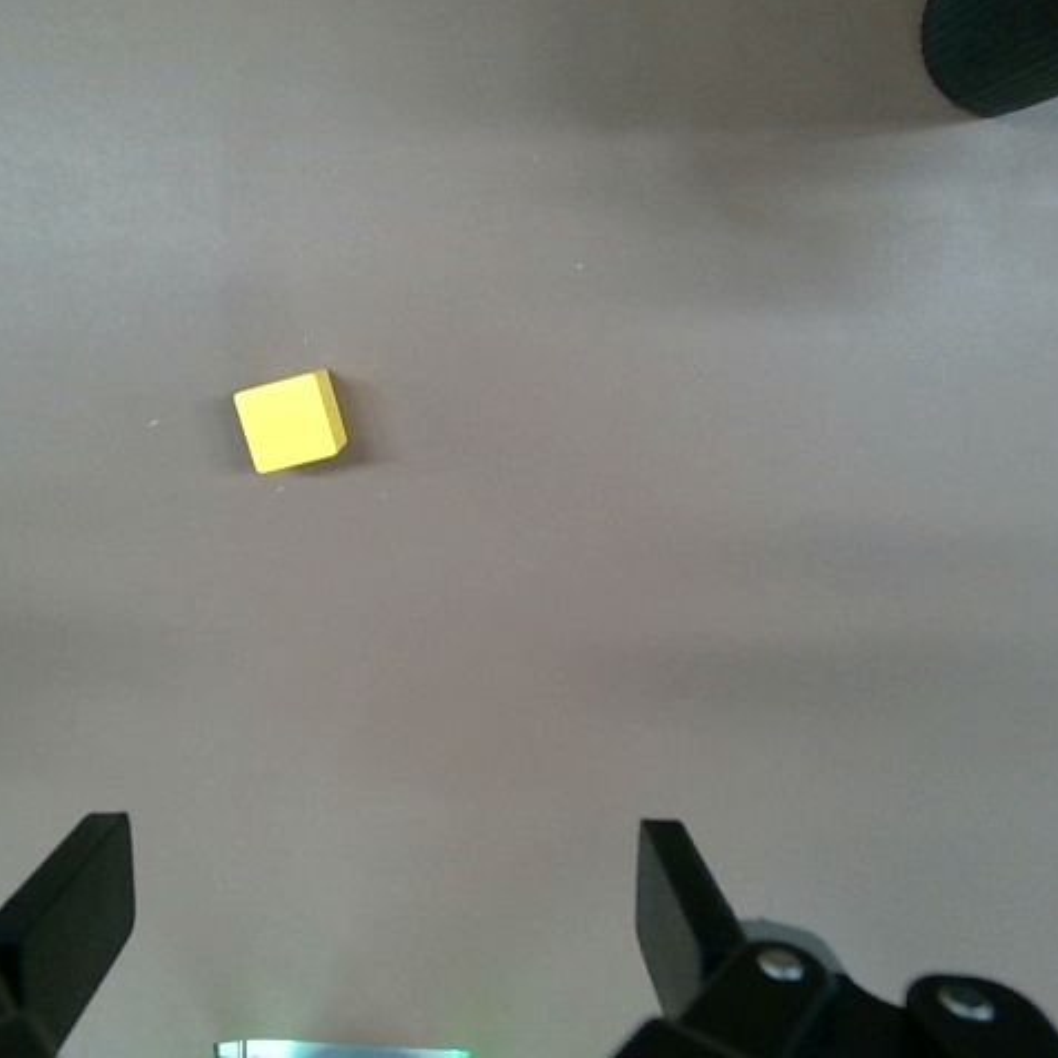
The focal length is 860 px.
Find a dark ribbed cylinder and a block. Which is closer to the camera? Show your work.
Dark ribbed cylinder: pixel (1005, 52), depth ≈ 42.4 cm
Block: pixel (294, 425), depth ≈ 49.5 cm
Comparison: 42.4 < 49.5
Answer: dark ribbed cylinder
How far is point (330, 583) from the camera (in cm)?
56.7
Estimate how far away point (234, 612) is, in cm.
57.3
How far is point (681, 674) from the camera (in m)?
0.574
